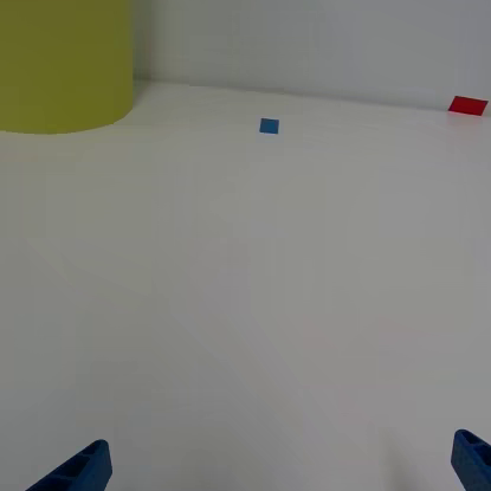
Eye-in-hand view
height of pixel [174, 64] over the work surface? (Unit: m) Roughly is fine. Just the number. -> 0.02
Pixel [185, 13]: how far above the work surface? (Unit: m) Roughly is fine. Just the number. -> 0.07
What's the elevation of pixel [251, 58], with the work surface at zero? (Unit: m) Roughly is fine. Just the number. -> 0.04
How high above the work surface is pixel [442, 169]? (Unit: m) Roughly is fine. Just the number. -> 0.00
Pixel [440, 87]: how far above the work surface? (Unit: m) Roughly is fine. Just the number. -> 0.03
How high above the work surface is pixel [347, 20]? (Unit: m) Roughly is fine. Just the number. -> 0.08
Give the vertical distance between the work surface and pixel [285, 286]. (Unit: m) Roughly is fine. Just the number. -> 0.00
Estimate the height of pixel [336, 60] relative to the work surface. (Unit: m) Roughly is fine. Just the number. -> 0.04
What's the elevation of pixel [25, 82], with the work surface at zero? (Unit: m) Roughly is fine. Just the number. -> 0.04
